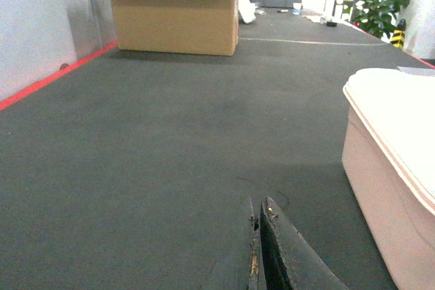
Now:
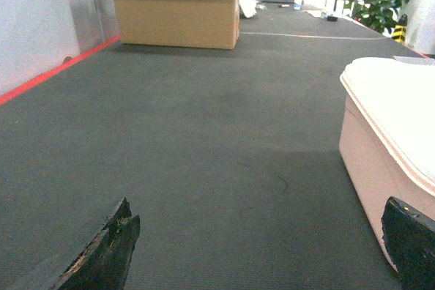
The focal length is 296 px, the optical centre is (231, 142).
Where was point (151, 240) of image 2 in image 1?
[146, 263]
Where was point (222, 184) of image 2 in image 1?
[221, 200]
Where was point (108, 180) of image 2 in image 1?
[102, 196]
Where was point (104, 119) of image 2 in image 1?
[99, 129]
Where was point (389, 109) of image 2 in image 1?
[397, 126]
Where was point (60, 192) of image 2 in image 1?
[51, 209]
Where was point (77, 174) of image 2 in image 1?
[70, 189]
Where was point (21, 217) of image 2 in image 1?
[9, 238]
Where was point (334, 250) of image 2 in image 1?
[338, 273]
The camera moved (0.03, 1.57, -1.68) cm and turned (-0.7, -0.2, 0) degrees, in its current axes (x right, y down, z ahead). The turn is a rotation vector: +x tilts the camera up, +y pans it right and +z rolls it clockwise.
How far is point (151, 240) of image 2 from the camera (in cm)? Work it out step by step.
Match in image 1: (146, 263)
Lens distortion: small
Without the rotation = (146, 263) rotated by (0.7, 0.2, 0) degrees = (148, 259)
Parallax in y = 259 − 240 = 19 px
Pixels from centre = 259 − 142 = 117 px
Depth = (focal length × move down − pixels from centre × move ahead) / parallax = (296 × 1.57 − 117 × (-1.68)) / 19 = (464.72 − (-196.56)) / 19 = 661.28 / 19 = 34.8 cm
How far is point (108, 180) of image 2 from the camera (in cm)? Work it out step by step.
Match in image 1: (102, 196)
Lens distortion: small
Without the rotation = (102, 196) rotated by (0.7, 0.2, 0) degrees = (104, 192)
Parallax in y = 192 − 180 = 12 px
Pixels from centre = 192 − 142 = 50 px
Depth = (focal length × move down − pixels from centre × move ahead) / parallax = (296 × 1.57 − 50 × (-1.68)) / 12 = (464.72 − (-84)) / 12 = 548.72 / 12 = 45.7 cm
